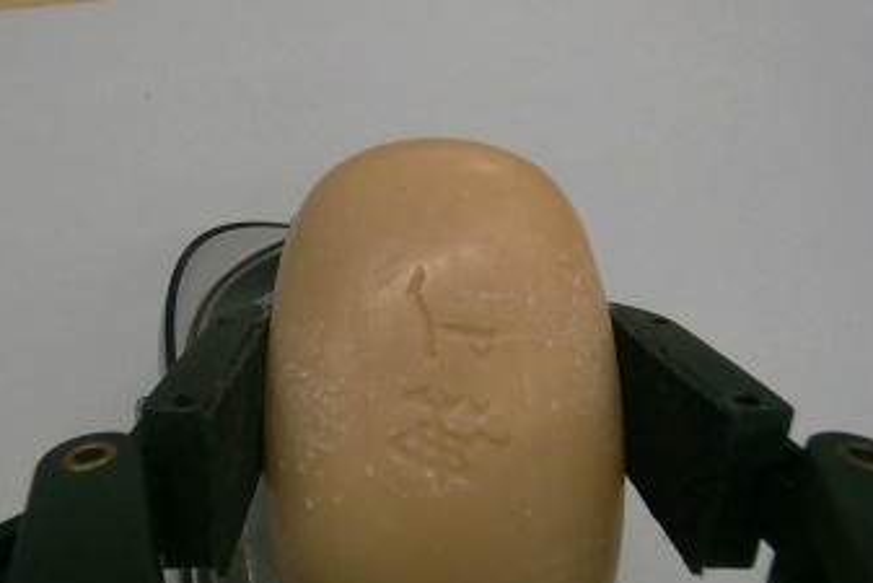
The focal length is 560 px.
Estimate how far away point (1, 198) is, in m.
0.211
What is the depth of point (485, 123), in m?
0.248
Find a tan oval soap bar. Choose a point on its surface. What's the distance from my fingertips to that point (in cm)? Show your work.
Where the fingertips would meet: at (426, 343), depth ≈ 11.2 cm
Tan oval soap bar: at (446, 434), depth ≈ 7.1 cm
Ahead = object depth - fingertip depth = 7.1 - 11.2 = -4.1 cm
Right of the fingertips ≈ -0.1 cm
Down from the fingertips ≈ 0.9 cm
Distance = sqrt(ahead^2 + right^2 + down^2) = sqrt((-4.1)^2 + (-0.1)^2 + 0.9^2) = 4.2 cm
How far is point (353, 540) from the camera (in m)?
0.071
